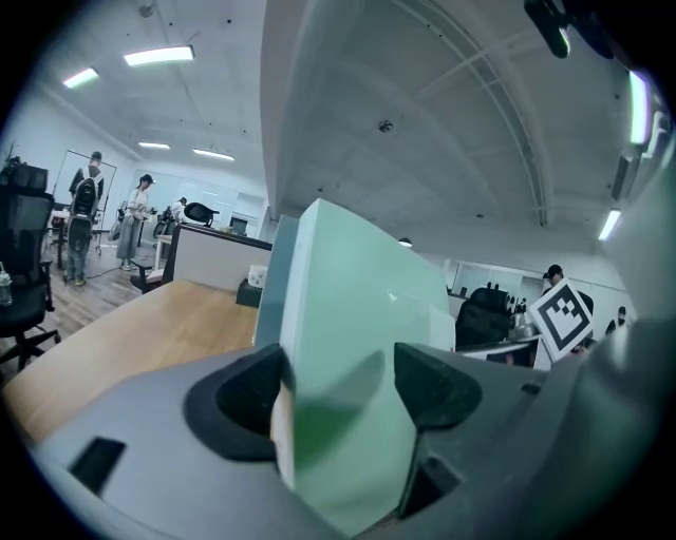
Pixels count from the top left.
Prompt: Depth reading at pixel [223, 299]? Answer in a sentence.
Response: The depth is 0.56m.

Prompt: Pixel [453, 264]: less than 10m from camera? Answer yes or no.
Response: yes

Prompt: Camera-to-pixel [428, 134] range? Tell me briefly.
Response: Somewhere near 2.01m.

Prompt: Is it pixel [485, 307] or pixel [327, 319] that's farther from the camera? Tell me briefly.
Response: Looks like pixel [485, 307].

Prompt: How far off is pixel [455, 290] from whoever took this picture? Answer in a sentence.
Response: Its depth is about 5.03m.

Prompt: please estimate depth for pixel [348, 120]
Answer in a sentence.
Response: The depth is 2.24m.

